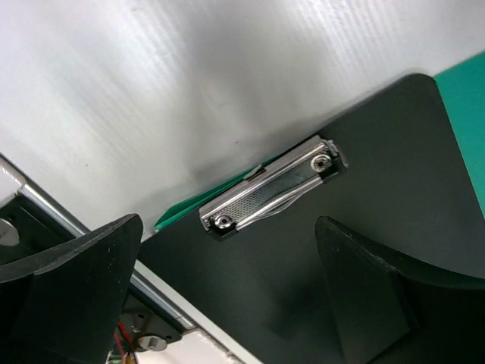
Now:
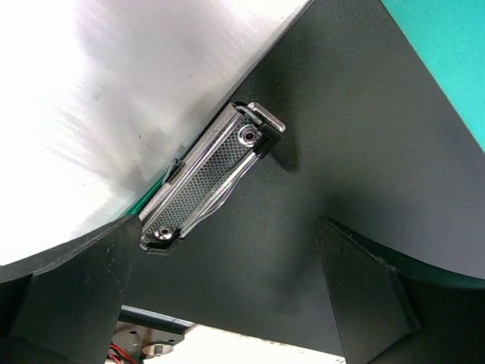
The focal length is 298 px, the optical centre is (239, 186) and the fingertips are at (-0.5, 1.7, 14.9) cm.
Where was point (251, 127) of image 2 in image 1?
[325, 157]
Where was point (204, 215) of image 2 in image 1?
[262, 216]
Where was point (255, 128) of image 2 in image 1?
[328, 159]
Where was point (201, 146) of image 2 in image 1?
[284, 160]
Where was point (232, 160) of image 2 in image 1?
[301, 178]
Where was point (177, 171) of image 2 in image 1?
[258, 173]
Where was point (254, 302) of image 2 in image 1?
[259, 315]
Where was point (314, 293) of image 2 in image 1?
[311, 323]
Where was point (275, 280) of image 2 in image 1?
[284, 297]
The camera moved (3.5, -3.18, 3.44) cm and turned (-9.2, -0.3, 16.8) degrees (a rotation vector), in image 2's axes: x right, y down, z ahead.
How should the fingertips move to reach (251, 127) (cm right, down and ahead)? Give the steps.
Same point in image 1: (325, 157)
Lens distortion: small
With the camera's turn undone = (325, 157) rotated by (9.2, 0.3, -16.8) degrees = (310, 83)
Disparity in x = 310 − 251 = 59 px
Pixels from centre = 310 − 239 = 71 px
Depth = (focal length × move right − pixels from centre × move ahead) / disparity = (298 × 3.5 − 71 × 3.44) / 59 = (1043 − 244.24) / 59 = 798.76 / 59 = 13.5 cm
Right of the camera = (x − centre x) × depth / focal length = (251 − 239) × 13.5 / 298 = 0.5 cm
Down from the camera = (y − centre y) × depth / focal length = (127 − 186) × 13.5 / 298 = -2.7 cm
Offset = (right, down, depth) − fingertips = (0.5, -2.7, 13.5) − (-0.5, 1.7, 14.9) = (1.0, -4.4, -1.4) cm
Between the fingers? no
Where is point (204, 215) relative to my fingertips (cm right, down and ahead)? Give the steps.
Same point in image 1: (262, 216)
Lens distortion: small
With the camera's turn undone = (262, 216) rotated by (9.2, 0.3, -16.8) degrees = (264, 161)
Disparity in x = 264 − 204 = 60 px
Pixels from centre = 264 − 239 = 25 px
Depth = (focal length × move right − pixels from centre × move ahead) / disparity = (298 × 3.5 − 25 × 3.44) / 60 = (1043 − 86) / 60 = 957 / 60 = 15.9 cm
Right of the camera = (x − centre x) × depth / focal length = (204 − 239) × 15.9 / 298 = -1.9 cm
Down from the camera = (y − centre y) × depth / focal length = (215 − 186) × 15.9 / 298 = 1.5 cm
Offset = (right, down, depth) − fingertips = (-1.9, 1.5, 15.9) − (-0.5, 1.7, 14.9) = (-1.4, -0.2, 1.0) cm
Between the fingers? maybe
